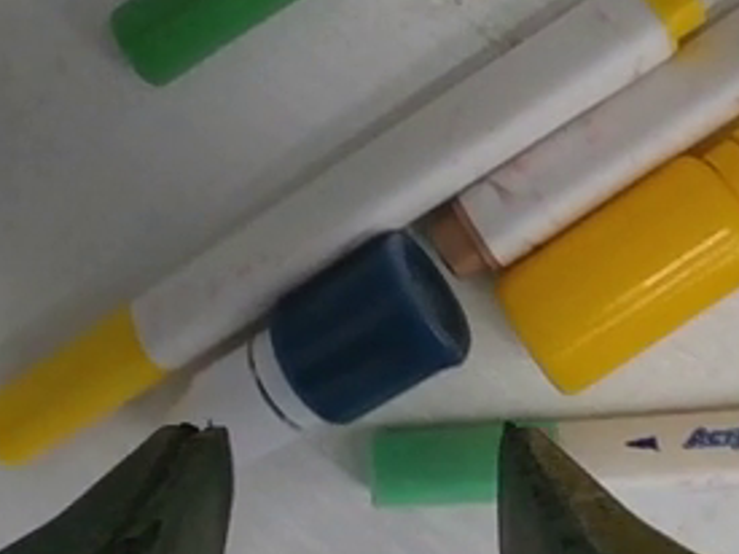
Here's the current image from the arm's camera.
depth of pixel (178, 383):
183 millimeters
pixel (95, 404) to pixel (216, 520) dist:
39 millimeters
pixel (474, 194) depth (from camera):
167 millimeters
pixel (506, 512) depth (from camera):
145 millimeters
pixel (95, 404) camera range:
174 millimeters
